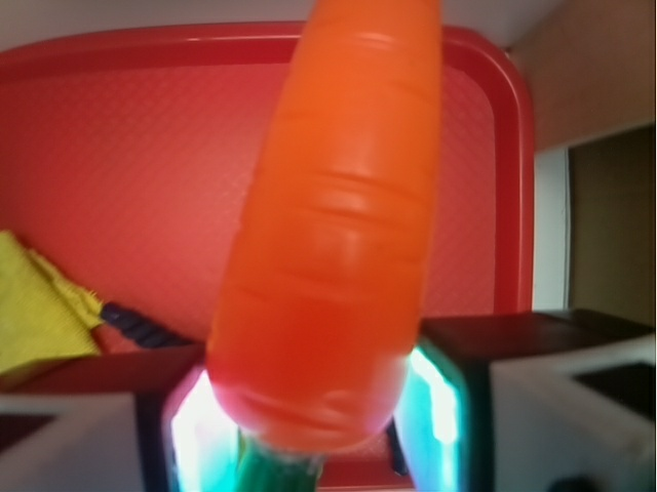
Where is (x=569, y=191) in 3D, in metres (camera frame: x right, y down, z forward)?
(0.179, -0.042, 0.224)

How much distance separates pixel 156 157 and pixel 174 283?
7.8 centimetres

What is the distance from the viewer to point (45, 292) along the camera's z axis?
0.666 ft

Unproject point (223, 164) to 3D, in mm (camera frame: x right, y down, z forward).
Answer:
(-54, -53, 205)

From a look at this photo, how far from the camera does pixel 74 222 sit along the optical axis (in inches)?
7.88

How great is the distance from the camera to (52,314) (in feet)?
0.67

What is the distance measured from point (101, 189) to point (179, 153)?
53 mm

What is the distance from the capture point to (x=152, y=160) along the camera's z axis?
0.662 ft

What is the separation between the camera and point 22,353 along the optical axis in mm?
204

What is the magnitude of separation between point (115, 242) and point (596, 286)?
1.002 feet

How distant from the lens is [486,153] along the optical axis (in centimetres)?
21.8

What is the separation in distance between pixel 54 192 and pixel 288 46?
0.551ft

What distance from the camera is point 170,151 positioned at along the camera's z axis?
202mm

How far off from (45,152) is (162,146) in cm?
7.5

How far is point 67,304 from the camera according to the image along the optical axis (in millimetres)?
208

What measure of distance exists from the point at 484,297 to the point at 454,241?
0.04 metres

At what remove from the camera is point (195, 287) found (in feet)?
0.68

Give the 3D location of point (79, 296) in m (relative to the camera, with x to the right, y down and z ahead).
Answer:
(-0.149, 0.030, 0.210)
